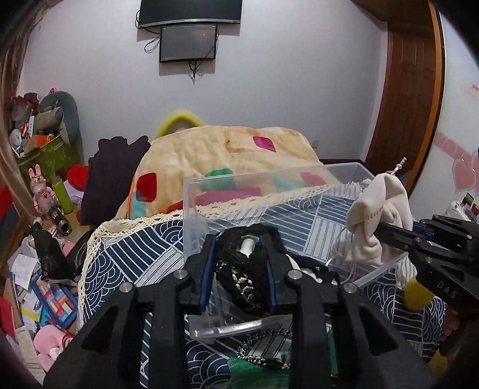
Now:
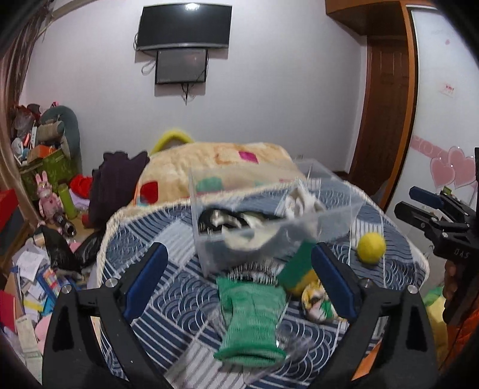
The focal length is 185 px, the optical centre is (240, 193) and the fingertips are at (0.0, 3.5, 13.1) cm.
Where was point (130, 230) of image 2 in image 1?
[110, 258]
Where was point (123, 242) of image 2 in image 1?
[102, 274]
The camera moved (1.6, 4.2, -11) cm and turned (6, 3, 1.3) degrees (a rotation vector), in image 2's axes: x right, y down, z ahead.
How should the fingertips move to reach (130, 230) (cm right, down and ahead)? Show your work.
Same point in image 1: (110, 258)
Lens distortion: too large to triangulate
Depth by eye ~ 28.2 cm
Right of the camera ~ -19.5 cm
Down from the camera ~ 6.6 cm
From the fingertips = (right, down, depth) - fingertips = (-19.5, 6.6, 28.2) - (0.0, 3.5, 13.1) = (-19.5, 3.1, 15.1) cm
Between the fingers? no
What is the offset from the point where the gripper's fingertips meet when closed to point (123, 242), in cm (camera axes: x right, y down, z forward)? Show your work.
Same point in image 1: (102, 274)
Lens distortion: too large to triangulate
Depth by eye ~ 25.9 cm
Right of the camera ~ -19.8 cm
Down from the camera ~ 8.3 cm
From the fingertips = (right, down, depth) - fingertips = (-19.8, 8.3, 25.9) - (0.0, 3.5, 13.1) = (-19.8, 4.8, 12.8) cm
Between the fingers? no
